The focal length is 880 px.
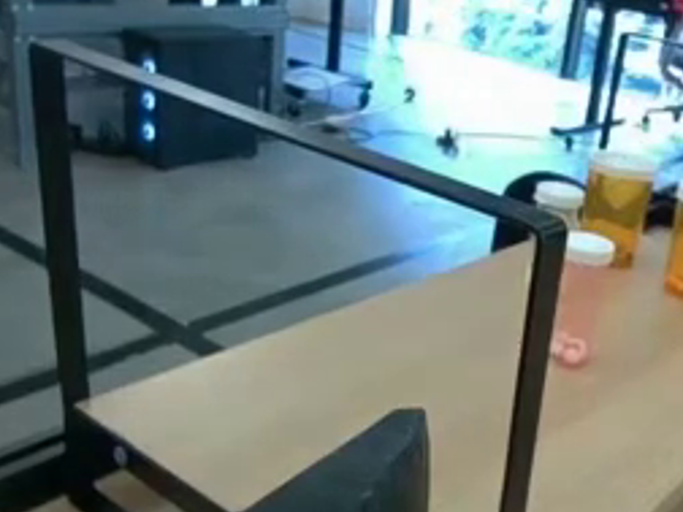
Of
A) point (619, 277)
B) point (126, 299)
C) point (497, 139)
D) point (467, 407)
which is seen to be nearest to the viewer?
point (467, 407)

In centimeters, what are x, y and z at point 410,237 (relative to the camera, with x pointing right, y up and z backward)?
(25.1, 6.5, -309.9)

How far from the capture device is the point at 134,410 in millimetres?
358

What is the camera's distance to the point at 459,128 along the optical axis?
3985mm

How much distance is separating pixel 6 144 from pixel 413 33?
1.957 metres

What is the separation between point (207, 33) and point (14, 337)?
1.389 meters

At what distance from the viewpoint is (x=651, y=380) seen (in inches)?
15.90

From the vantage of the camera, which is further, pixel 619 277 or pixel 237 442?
pixel 619 277

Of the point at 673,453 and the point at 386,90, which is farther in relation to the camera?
the point at 386,90

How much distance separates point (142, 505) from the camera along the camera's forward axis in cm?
37.0

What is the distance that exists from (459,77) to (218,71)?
1.467m

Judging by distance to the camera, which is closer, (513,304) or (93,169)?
(513,304)

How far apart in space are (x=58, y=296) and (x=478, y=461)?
16.9 cm

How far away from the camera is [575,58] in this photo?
403.1 centimetres

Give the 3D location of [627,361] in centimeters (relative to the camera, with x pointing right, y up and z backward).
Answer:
(14.3, -5.3, -42.1)

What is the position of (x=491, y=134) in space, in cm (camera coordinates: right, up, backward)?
(68.7, 55.3, -395.9)

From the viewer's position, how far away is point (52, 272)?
0.350 m

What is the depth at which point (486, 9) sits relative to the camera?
4192 mm

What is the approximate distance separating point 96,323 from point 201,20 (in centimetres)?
131.7

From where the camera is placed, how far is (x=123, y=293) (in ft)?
8.319

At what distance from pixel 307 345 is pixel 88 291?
7.352 ft

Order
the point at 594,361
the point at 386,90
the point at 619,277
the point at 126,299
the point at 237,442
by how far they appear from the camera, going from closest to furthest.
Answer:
the point at 237,442 → the point at 594,361 → the point at 619,277 → the point at 126,299 → the point at 386,90

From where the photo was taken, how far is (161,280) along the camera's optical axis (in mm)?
2626
